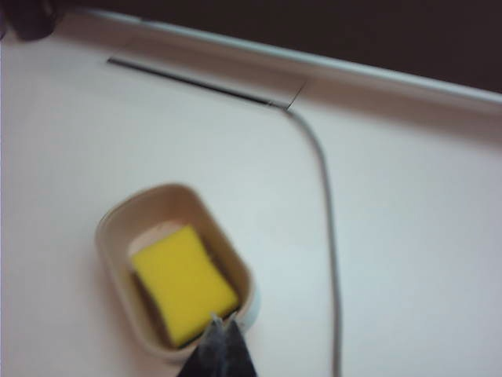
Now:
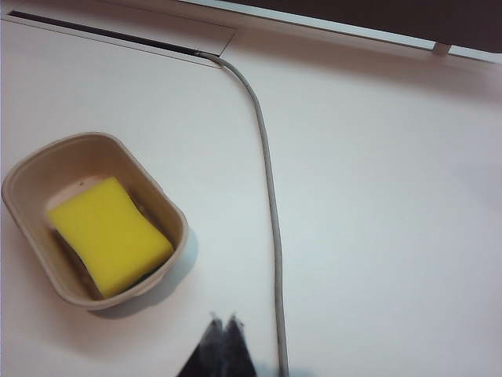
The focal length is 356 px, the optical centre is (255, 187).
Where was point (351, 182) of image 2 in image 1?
[418, 245]
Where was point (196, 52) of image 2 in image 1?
[268, 102]
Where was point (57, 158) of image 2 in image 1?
[143, 204]
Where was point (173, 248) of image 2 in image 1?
[240, 300]
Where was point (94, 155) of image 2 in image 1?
[173, 202]
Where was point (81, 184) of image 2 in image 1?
[160, 228]
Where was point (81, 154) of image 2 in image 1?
[162, 201]
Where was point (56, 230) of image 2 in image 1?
[135, 273]
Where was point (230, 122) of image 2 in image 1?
[297, 174]
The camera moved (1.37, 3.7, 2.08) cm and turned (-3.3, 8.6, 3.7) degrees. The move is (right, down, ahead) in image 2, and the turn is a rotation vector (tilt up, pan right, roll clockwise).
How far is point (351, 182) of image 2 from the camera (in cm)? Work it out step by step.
Match in image 1: (418, 245)
Lens distortion: small
With the camera's turn undone = (418, 245) rotated by (3.3, -8.6, -3.7) degrees = (359, 213)
Shift in y = 213 − 182 = 31 px
Pixels from centre = 213 − 187 = 26 px
Depth = (focal length × move down − pixels from centre × move ahead) ÷ shift = (356 × 3.7 − 26 × 2.08) ÷ 31 = (1317.2 − 54.08) ÷ 31 = 1263.12 ÷ 31 = 40.7 cm
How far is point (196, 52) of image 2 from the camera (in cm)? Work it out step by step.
Match in image 1: (268, 102)
Lens distortion: small
With the camera's turn undone = (268, 102) rotated by (3.3, -8.6, -3.7) degrees = (208, 80)
Shift in y = 80 − 52 = 28 px
Pixels from centre = 80 − 187 = -107 px
Depth = (focal length × move down − pixels from centre × move ahead) ÷ shift = (356 × 3.7 − (-107) × 2.08) ÷ 28 = (1317.2 − (-222.56)) ÷ 28 = 1539.76 ÷ 28 = 55.0 cm
